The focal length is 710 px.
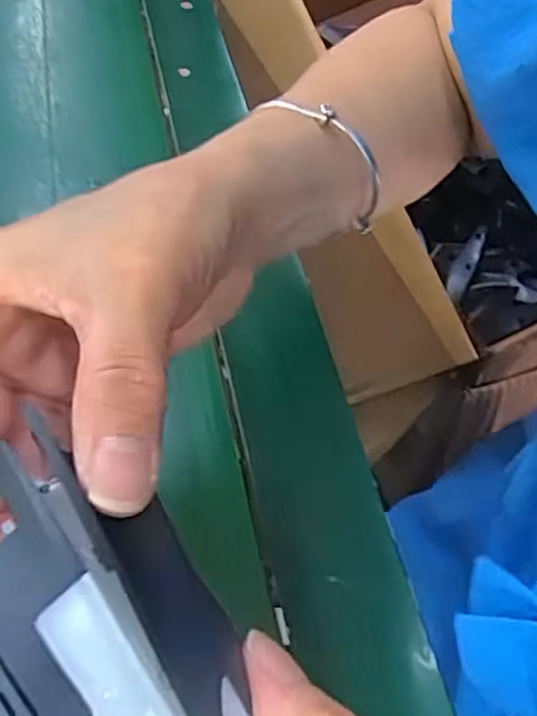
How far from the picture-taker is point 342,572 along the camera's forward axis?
283 mm

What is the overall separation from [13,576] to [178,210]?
0.093 meters

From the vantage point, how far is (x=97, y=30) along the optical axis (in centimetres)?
48.2

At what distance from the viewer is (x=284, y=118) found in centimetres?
25.3

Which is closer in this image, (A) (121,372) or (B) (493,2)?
(A) (121,372)

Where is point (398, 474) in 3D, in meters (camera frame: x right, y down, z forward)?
(0.112, 0.098, 0.634)

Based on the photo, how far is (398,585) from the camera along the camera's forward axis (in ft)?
0.922

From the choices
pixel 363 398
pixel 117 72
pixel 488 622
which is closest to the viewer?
pixel 488 622

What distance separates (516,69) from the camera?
0.241 meters

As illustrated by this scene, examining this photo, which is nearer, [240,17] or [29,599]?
[29,599]

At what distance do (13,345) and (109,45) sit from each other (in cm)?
35.6

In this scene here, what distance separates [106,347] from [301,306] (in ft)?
0.613

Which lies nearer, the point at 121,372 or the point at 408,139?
the point at 121,372

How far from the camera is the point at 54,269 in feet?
0.585

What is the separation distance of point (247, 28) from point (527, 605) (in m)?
0.430

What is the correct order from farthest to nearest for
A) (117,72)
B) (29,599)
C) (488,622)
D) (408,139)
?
(117,72), (408,139), (488,622), (29,599)

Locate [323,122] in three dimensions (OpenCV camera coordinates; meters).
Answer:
(0.020, -0.086, 0.252)

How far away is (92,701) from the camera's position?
0.138 meters

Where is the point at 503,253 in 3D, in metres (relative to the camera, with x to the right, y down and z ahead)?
(0.181, -0.081, 0.552)

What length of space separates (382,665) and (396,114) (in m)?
0.217

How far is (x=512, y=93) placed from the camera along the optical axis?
251 mm

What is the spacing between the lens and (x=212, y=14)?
0.509m

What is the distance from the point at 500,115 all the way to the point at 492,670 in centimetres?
19.3
